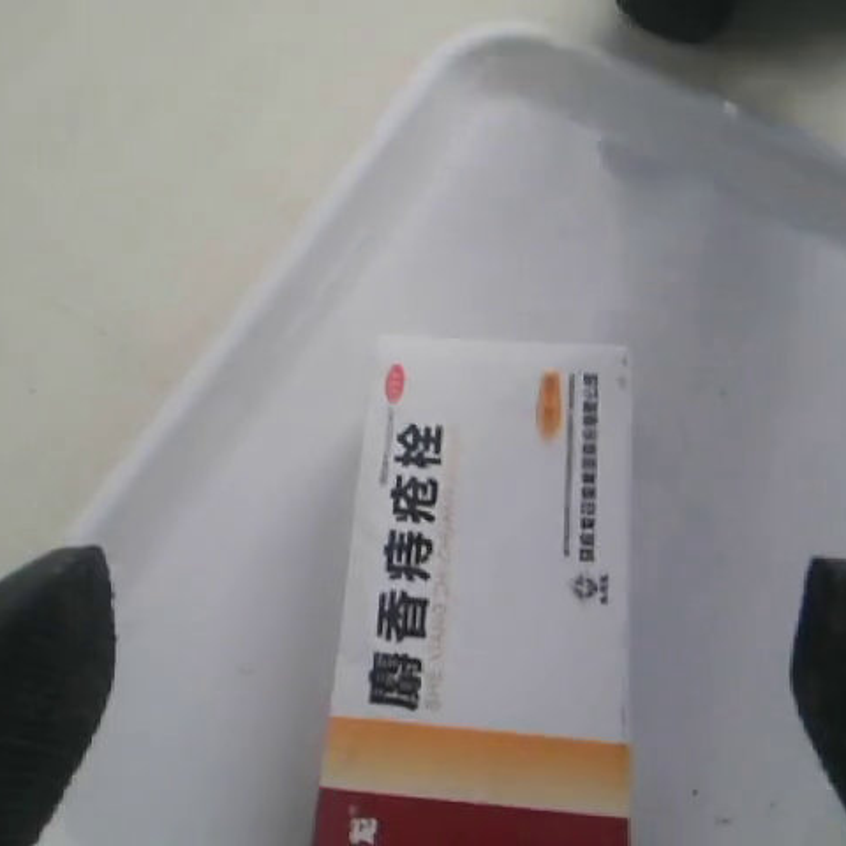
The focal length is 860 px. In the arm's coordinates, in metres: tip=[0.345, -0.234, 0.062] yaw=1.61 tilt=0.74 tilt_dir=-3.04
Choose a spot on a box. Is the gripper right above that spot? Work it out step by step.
Box: at (478, 730)
Spot straight below the gripper: (478, 650)
Error right in the picture ≈ -0.001 m
Error up in the picture ≈ -0.015 m
Picture right, in the arm's axes = (cos(yaw), sin(yaw)) = (cos(1.61), sin(1.61)) = (-0.039, 0.999)
Picture up, in the arm's axes = (-sin(yaw), cos(yaw)) = (-0.999, -0.039)
Move = error right × picture right + error up × picture up = -0.001 × (-0.039, 0.999) + (-0.015) × (-0.999, -0.039) = (0.015, 0.000) m
New position = tip + move = (0.345, -0.234) + (0.015, 0.000) = (0.360, -0.234) m
Length of the move = √(0.015² + 0.000²) = 0.015 m
Lined up (within 0.02 m)? 0.015 < 0.02, so yes
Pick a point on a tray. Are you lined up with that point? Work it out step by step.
Tray: at (815, 316)
Spot straight below the gripper: (478, 650)
Error right in the picture ≈ 0.089 m
Error up in the picture ≈ 0.089 m
Picture right, in the arm's axes = (cos(yaw), sin(yaw)) = (cos(1.61), sin(1.61)) = (-0.039, 0.999)
Picture up, in the arm's axes = (-sin(yaw), cos(yaw)) = (-0.999, -0.039)
Move = error right × picture right + error up × picture up = 0.089 × (-0.039, 0.999) + 0.089 × (-0.999, -0.039) = (-0.092, 0.085) m
New position = tip + move = (0.345, -0.234) + (-0.092, 0.085) = (0.253, -0.149) m
Length of the move = √((-0.092)² + 0.085²) = 0.125 m
Lined up (within 0.02 m)? 0.125 ≥ 0.02, so no
